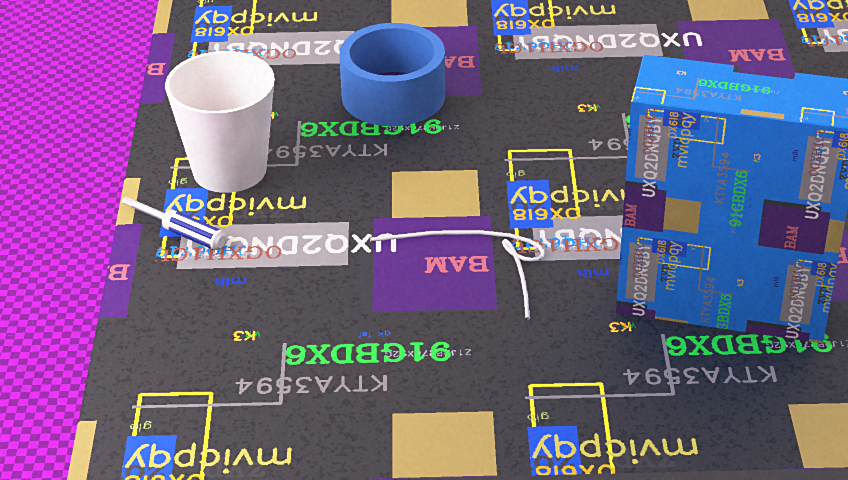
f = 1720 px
So how far away from us is the box @ (734, 197) in this picture?
~1.24 m.

Compute the depth of point (577, 240) in camera coordinates.
~1.41 m.

please estimate depth for the screwdriver @ (184, 225)
~1.40 m.

Guess how far point (619, 195) is from the lens.
~1.45 m.

Given point (147, 285) and point (37, 476), return the one closer to the camera.
Point (147, 285).

From where this photo was taken, how far away is the cup @ (226, 135)?
~1.41 m.

How far into the scene is point (402, 371), counting from the camera?
~1.29 m.

